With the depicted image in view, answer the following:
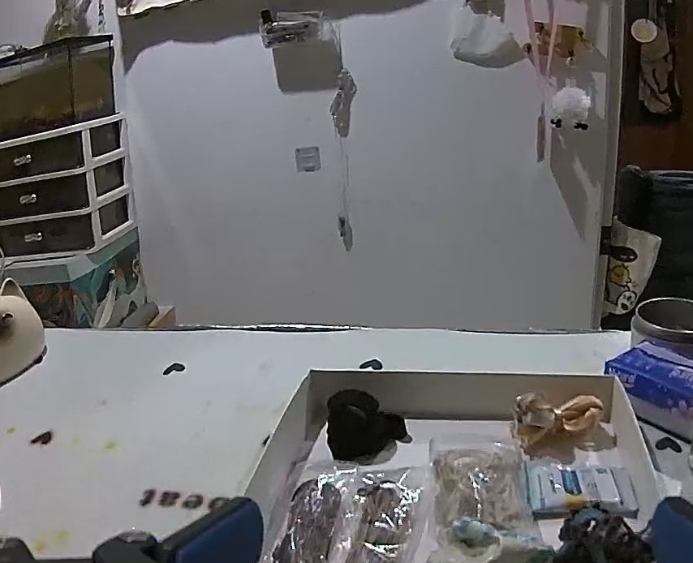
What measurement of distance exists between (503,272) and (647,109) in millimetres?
2345

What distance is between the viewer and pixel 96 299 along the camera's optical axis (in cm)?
135.6

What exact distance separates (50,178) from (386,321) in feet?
2.947

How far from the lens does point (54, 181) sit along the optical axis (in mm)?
1285

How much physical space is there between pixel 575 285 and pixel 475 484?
1.031 metres

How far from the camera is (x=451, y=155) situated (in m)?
1.331

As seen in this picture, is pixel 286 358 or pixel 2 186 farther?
pixel 2 186

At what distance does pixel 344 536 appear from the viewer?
462 mm

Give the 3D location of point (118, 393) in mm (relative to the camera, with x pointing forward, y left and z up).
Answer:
(729, 297, -133)

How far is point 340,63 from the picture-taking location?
1307mm

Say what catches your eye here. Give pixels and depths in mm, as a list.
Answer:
- tan scrunchie (559, 418): 546 mm
- metal tin (676, 324): 676 mm
- black scrunchie (359, 422): 564 mm
- blue tissue pack (665, 378): 539 mm
- dark ruffled scrunchie (599, 543): 353 mm

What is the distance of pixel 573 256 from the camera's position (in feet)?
4.452

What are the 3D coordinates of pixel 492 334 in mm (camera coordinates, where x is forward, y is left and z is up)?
(784, -193, -70)

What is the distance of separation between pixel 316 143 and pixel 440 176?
0.298 meters

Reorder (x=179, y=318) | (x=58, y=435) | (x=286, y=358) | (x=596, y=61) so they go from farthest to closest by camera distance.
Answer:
(x=179, y=318), (x=596, y=61), (x=286, y=358), (x=58, y=435)

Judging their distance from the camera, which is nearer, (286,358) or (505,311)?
(286,358)

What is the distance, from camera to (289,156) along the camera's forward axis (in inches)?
55.60

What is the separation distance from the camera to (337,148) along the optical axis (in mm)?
1381
